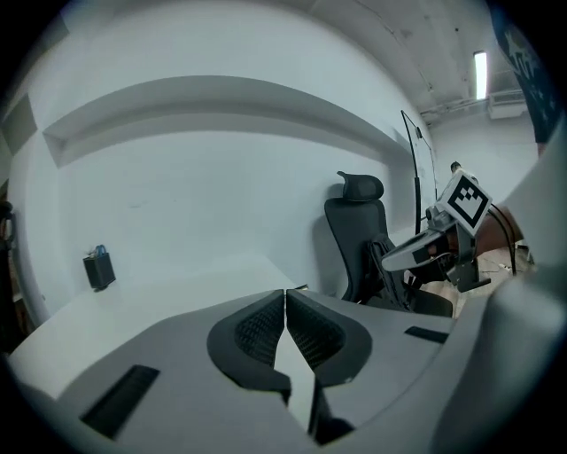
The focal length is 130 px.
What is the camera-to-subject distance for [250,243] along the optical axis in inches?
23.20

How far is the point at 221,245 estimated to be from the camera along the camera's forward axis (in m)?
0.535

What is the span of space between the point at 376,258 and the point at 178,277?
0.910m

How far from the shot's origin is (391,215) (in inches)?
44.42

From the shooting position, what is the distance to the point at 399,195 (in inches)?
48.20

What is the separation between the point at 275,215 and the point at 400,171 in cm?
169.6

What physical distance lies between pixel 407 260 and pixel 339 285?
2.764 feet

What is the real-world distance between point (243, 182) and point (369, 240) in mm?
688

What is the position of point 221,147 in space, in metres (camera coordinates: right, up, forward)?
(-0.273, 0.341, 0.503)

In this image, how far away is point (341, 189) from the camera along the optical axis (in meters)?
0.809

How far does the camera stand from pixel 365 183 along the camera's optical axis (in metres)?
0.735

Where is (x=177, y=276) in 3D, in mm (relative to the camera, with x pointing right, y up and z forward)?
(-453, -213, 459)

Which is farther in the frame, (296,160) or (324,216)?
(324,216)

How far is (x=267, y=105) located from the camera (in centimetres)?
54.7

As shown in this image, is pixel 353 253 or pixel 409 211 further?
pixel 409 211

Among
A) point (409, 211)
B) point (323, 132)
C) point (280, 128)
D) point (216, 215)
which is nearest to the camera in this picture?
point (216, 215)

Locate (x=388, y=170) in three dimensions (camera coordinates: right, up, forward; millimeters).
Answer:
(1047, 559, 1099)

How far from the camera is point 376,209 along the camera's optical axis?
0.785 metres

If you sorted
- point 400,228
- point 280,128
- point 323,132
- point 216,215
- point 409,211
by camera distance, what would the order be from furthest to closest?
point 409,211 → point 400,228 → point 323,132 → point 280,128 → point 216,215

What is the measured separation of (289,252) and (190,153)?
2.117ft

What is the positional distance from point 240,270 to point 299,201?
0.430 meters

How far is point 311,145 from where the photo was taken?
695 mm

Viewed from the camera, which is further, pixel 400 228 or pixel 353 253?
pixel 400 228
